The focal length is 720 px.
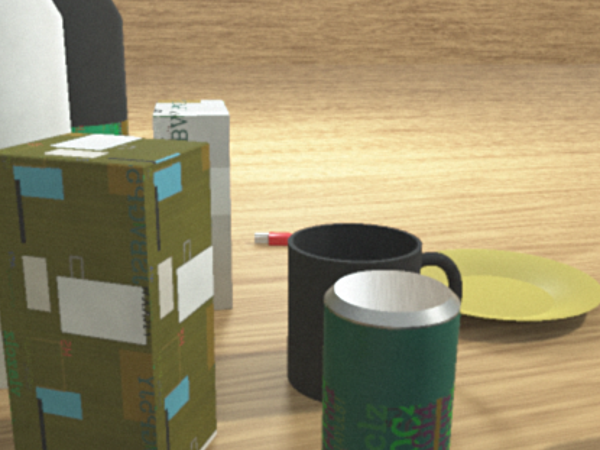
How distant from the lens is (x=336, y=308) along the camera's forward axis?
271mm

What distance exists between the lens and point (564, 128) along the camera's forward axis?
1.66 metres

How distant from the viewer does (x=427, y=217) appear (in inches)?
35.14

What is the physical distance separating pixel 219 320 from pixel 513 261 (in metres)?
0.29

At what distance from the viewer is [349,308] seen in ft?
0.88

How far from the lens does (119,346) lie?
344mm

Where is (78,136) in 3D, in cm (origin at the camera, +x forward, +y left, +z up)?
(38.8, 11.7, 4.7)

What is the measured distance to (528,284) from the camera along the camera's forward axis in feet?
2.16

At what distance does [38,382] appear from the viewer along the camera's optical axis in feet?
1.20

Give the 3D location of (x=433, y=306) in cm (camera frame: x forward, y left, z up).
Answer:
(26.6, -4.9, -3.0)

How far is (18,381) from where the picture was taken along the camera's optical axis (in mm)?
370

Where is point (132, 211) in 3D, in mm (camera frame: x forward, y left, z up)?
(323, 74, 6)

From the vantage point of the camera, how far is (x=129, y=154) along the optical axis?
0.34 m
